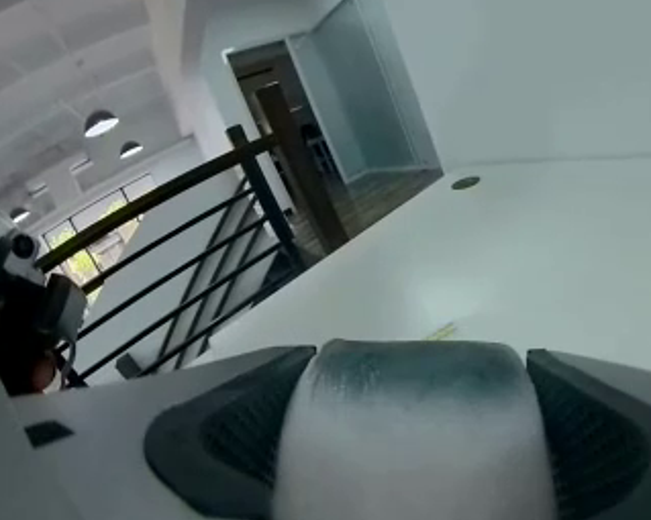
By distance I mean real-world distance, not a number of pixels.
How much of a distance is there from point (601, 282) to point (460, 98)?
514 millimetres

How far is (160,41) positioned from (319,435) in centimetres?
534.6

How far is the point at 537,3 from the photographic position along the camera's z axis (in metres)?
0.300

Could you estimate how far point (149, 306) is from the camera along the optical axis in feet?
6.280

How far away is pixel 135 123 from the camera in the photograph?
19.229ft

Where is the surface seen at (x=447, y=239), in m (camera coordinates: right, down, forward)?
(0.174, -0.026, 0.418)

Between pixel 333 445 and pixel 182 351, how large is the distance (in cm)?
228.5

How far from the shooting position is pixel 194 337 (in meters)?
2.093

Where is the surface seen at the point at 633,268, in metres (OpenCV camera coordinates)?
(0.280, 0.022, 0.197)

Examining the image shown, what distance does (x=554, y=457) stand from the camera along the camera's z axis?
63 mm

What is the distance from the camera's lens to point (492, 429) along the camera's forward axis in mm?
69

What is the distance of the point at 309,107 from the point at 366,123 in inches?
40.15

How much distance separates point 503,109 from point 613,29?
0.259 meters

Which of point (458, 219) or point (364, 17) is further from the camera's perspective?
point (364, 17)

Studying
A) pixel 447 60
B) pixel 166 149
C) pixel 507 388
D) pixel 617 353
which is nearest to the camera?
pixel 507 388

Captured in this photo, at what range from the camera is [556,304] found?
0.747ft

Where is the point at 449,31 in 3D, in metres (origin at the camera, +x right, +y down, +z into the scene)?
(0.228, -0.459, 0.475)

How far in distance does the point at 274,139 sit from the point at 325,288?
151.2 centimetres

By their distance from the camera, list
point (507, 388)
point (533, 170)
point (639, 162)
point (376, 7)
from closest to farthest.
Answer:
1. point (507, 388)
2. point (639, 162)
3. point (533, 170)
4. point (376, 7)

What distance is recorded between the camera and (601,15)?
23.3 centimetres

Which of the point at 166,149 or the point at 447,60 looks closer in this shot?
the point at 447,60

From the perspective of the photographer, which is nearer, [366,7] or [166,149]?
[366,7]

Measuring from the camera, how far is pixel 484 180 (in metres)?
0.530
